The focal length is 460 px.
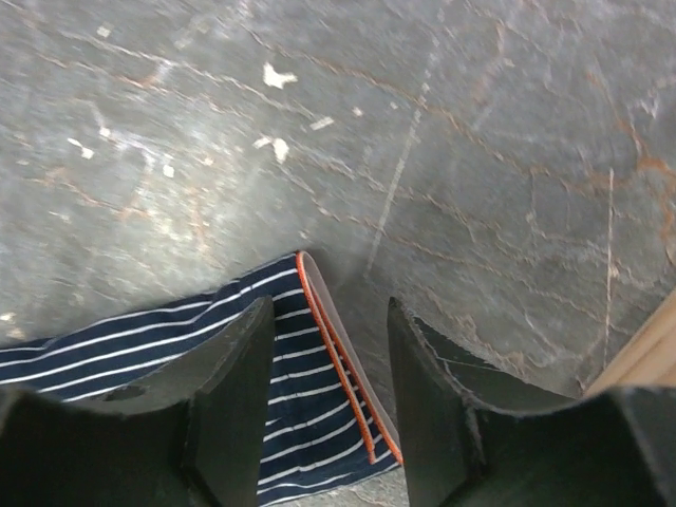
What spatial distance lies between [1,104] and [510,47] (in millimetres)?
183

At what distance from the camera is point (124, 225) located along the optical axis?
0.171m

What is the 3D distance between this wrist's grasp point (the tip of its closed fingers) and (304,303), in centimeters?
1.6

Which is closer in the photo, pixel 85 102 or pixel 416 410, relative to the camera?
pixel 416 410

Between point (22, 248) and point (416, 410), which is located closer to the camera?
point (416, 410)

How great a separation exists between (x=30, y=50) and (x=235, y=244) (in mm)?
101

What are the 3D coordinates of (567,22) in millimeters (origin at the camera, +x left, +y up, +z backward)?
(-77, 77, -152)

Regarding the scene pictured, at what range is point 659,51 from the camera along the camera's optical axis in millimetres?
152

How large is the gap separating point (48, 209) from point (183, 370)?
12.3 centimetres

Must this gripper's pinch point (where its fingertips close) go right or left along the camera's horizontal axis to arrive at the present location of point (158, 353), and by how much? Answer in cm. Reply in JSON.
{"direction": "left", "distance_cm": 6.4}

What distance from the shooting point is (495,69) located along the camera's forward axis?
15.5 cm

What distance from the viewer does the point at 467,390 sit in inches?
3.01

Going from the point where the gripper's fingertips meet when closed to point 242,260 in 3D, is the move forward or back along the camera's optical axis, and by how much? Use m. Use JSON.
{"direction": "forward", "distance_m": 0.021}

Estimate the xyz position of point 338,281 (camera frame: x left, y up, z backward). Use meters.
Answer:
(0.000, -0.010, -0.169)

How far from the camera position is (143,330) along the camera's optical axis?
0.170 meters

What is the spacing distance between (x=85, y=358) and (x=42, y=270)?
38 millimetres

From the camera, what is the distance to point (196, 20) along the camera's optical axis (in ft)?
0.519

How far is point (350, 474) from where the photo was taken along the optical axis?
0.171 meters

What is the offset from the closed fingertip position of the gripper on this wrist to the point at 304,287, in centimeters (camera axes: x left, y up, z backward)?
(0.9, 0.5, -1.2)

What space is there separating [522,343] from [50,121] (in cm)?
19.3

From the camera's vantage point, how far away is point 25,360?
176 mm

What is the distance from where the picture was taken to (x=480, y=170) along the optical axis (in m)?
0.161

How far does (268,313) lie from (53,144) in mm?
111

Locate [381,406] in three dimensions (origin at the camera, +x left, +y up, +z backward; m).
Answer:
(-0.017, -0.058, -0.175)

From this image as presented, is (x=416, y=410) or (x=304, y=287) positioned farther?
(x=304, y=287)
